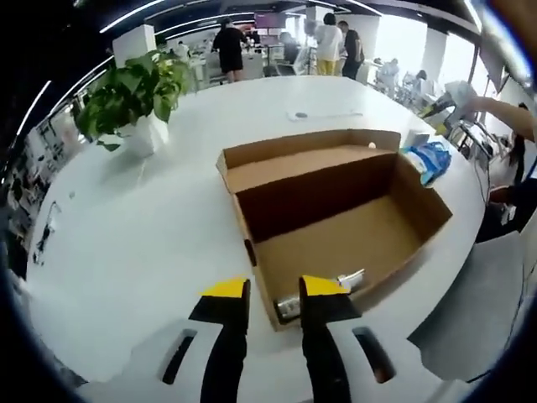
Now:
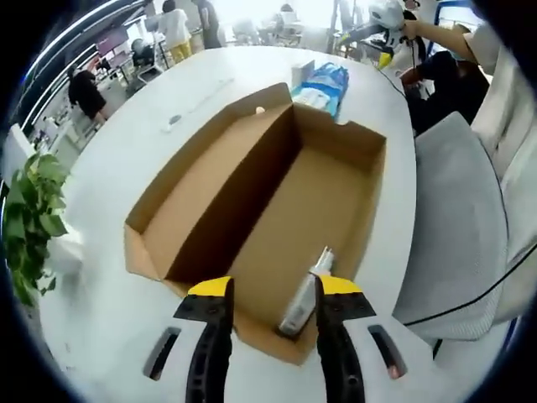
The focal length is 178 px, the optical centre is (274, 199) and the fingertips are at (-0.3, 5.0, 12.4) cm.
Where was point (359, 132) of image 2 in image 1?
[434, 198]
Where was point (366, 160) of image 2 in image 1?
[425, 226]
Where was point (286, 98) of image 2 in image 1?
[395, 146]
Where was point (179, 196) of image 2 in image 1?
[273, 164]
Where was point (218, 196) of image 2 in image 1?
[303, 176]
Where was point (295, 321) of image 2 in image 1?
[294, 307]
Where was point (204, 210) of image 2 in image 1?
[286, 177]
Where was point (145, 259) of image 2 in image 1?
[225, 177]
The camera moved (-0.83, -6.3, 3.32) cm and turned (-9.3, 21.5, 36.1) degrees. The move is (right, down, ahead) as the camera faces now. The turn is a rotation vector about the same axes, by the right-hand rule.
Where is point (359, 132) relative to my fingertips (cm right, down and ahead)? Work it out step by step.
Same point in image 1: (434, 198)
Lens distortion: too large to triangulate
Depth by eye ~ 22.3 cm
Right of the camera ~ 12.3 cm
Down from the camera ~ -9.8 cm
From the fingertips = (right, down, depth) - fingertips = (12.3, -9.8, 22.3) - (-0.3, 5.0, 12.4) = (12.6, -14.8, 9.9) cm
Between the fingers? no
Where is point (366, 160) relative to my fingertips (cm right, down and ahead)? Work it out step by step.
Same point in image 1: (425, 226)
Lens distortion: too large to triangulate
Depth by eye ~ 25.9 cm
Right of the camera ~ 15.0 cm
Down from the camera ~ -6.4 cm
From the fingertips = (right, down, depth) - fingertips = (15.0, -6.4, 25.9) - (-0.3, 5.0, 12.4) = (15.3, -11.4, 13.5) cm
Between the fingers? no
